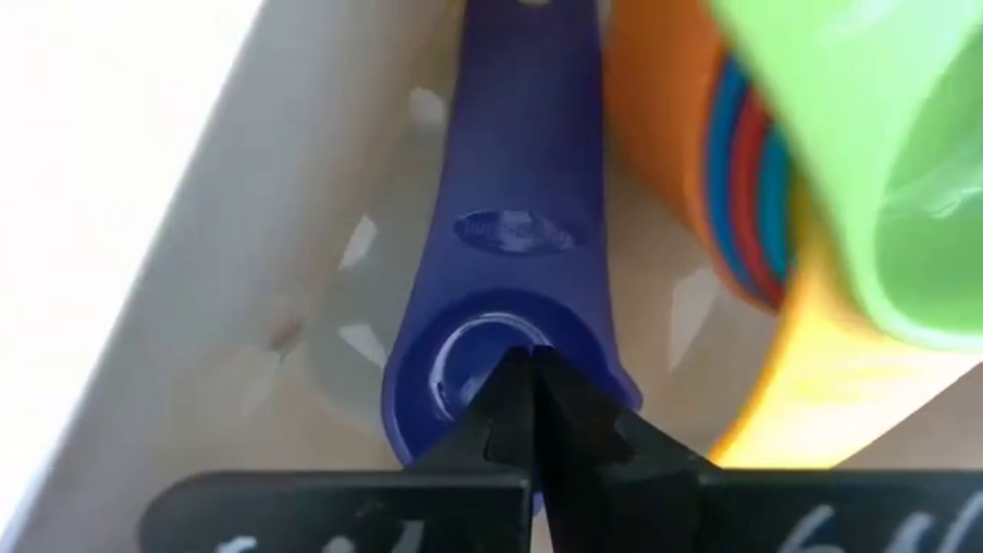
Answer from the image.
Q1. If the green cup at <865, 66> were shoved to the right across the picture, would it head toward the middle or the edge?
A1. the edge

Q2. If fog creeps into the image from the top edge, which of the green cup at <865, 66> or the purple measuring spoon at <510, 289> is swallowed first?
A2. the green cup

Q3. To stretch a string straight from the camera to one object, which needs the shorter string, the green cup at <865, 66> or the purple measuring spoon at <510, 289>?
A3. the green cup

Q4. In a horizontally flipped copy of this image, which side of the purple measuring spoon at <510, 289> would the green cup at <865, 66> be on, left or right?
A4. left

